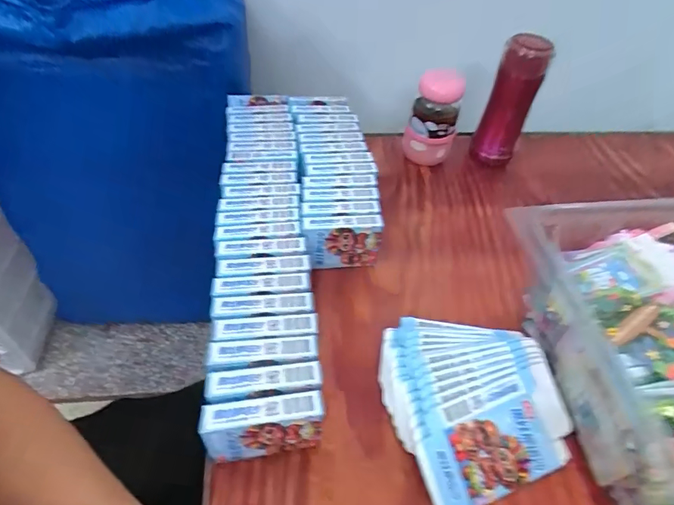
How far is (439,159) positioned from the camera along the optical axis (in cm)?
67.2

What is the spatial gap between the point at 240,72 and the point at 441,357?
563mm

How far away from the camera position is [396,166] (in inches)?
26.41

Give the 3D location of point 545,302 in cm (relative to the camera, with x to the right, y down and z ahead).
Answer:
(20.4, 4.8, 42.4)

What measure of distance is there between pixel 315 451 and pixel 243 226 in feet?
0.784

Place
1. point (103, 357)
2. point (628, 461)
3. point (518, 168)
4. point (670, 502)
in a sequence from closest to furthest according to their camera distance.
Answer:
point (670, 502)
point (628, 461)
point (518, 168)
point (103, 357)

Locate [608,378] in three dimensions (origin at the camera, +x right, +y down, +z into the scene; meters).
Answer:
(0.215, 0.099, 0.344)

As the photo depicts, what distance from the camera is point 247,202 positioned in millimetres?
507

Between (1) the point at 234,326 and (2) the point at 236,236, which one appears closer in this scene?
(1) the point at 234,326

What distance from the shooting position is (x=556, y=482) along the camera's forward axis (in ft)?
1.228

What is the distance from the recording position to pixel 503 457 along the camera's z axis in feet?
1.227

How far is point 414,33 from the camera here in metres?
0.576

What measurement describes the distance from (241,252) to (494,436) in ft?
0.960

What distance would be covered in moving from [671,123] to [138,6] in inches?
39.85

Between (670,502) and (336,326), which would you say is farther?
(336,326)

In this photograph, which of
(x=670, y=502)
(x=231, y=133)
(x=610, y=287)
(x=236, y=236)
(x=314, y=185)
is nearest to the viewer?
(x=670, y=502)

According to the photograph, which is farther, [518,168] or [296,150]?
[518,168]

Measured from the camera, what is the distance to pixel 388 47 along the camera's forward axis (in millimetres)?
678

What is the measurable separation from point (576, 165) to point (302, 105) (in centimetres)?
44.9

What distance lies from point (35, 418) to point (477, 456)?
1.139 ft

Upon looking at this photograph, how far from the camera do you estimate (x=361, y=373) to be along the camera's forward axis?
0.439 meters

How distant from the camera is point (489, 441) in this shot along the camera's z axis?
0.377 meters

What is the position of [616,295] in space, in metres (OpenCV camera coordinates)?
(0.253, 0.039, 0.391)
